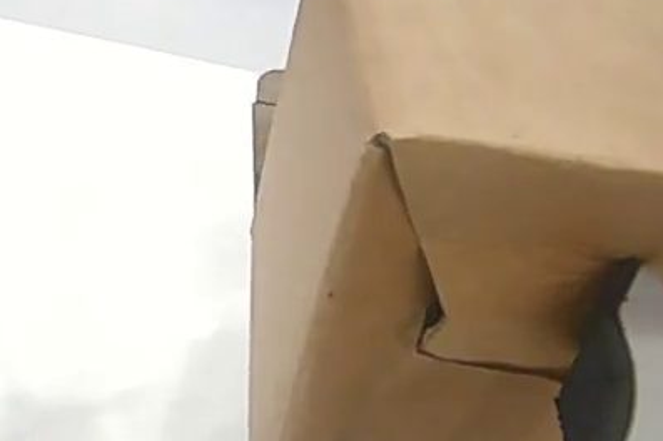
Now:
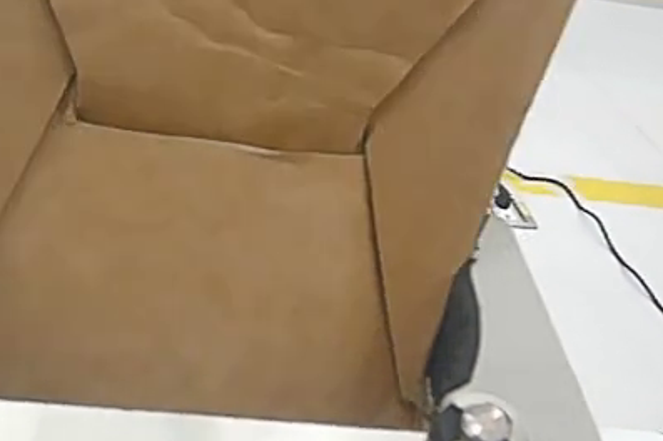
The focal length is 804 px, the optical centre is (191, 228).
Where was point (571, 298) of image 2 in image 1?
hidden
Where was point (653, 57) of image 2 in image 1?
out of view
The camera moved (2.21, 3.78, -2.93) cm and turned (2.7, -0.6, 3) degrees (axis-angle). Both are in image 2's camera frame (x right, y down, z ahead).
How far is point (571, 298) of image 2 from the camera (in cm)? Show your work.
Match in image 1: hidden, so can't triangulate
Estimated depth ≈ 159.1 cm
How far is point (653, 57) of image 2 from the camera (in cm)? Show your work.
Match in image 1: out of view, so can't triangulate
Estimated depth ≈ 270.3 cm
